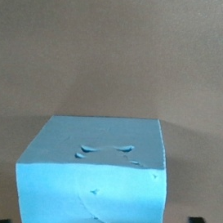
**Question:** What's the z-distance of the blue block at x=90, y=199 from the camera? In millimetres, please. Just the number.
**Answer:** 126

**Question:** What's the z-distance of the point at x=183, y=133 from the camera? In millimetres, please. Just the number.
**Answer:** 178

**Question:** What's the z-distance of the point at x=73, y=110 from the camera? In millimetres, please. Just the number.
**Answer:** 179

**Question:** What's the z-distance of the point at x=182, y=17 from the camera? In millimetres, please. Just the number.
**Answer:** 159

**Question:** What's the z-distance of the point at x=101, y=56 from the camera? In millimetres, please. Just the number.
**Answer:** 169

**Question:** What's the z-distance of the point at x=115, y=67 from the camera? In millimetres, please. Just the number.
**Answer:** 170

